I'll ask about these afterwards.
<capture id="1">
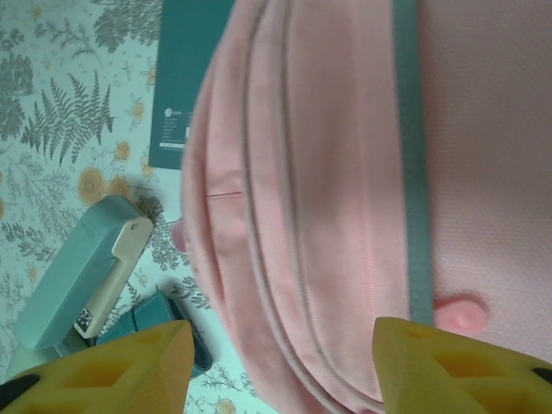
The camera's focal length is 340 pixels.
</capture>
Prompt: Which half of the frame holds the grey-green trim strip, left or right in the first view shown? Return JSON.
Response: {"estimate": "right"}

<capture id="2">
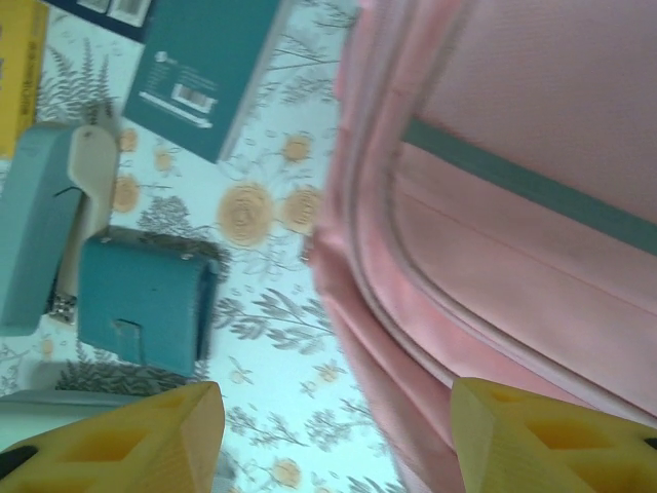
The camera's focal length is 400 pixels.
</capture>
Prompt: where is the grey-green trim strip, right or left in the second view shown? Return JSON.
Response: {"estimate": "right"}

